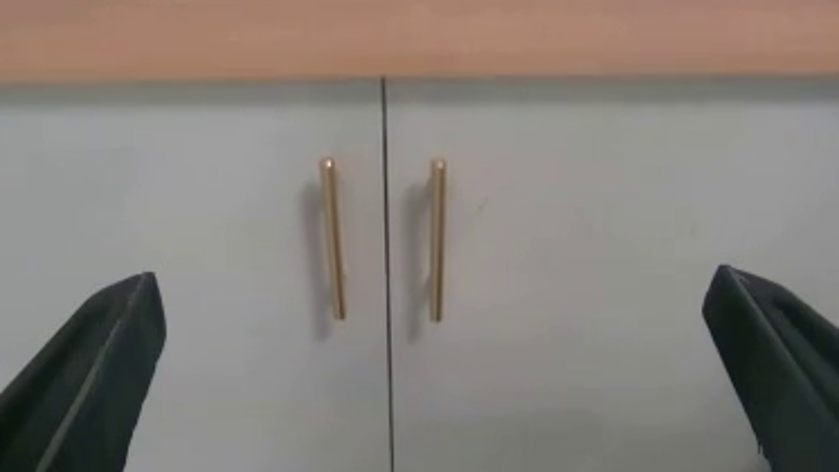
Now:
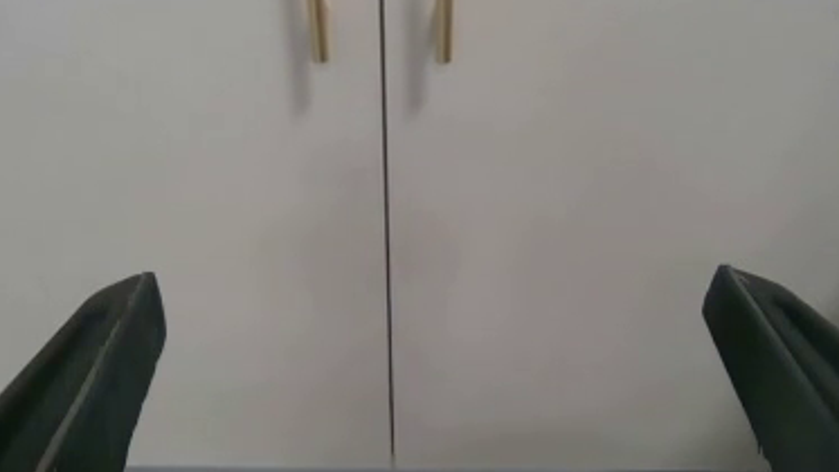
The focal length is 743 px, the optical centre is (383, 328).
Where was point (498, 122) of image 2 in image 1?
[480, 347]
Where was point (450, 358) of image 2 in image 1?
out of view
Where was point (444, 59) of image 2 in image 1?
[436, 318]
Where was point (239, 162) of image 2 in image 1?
[271, 370]
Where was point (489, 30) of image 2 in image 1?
[472, 290]
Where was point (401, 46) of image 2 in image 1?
[403, 298]
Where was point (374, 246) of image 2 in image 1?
[380, 425]
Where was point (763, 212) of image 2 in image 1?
[698, 407]
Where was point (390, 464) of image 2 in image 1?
out of view
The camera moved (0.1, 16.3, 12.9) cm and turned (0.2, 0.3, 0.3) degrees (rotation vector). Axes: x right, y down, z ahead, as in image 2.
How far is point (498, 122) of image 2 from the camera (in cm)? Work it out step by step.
Same point in image 1: (480, 347)
Lens distortion: small
Corrected for the turn = (480, 347) rotated by (-0.2, -0.3, -0.3) degrees = (476, 349)
Parallax in y = 349 − 122 = 227 px
Pixels from centre = 349 − 328 = 21 px
Depth = (focal length × move down − pixels from centre × move ahead) / parallax = (743 × 16.3 − 21 × 12.9) / 227 = (12110.9 − 270.9) / 227 = 11840 / 227 = 52.2 cm
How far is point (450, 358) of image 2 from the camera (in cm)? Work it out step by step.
Same point in image 1: out of view, so can't triangulate
Depth by eye ≈ 67.4 cm
